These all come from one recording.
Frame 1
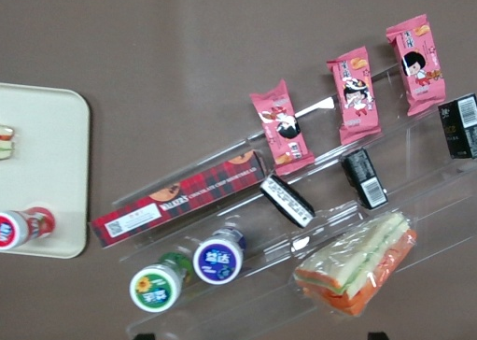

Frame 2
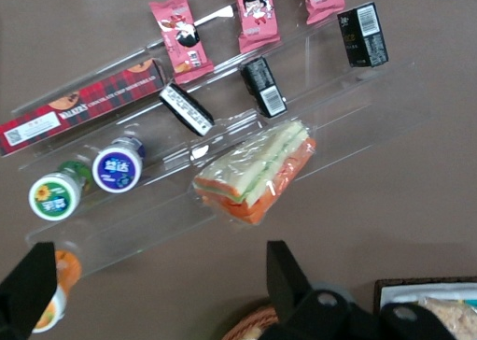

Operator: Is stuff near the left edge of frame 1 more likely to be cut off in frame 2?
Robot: yes
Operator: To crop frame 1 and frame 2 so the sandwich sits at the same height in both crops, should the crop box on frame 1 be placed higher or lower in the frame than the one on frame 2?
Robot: lower
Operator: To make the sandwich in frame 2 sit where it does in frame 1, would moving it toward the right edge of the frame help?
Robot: yes
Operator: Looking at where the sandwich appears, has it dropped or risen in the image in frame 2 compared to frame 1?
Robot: risen
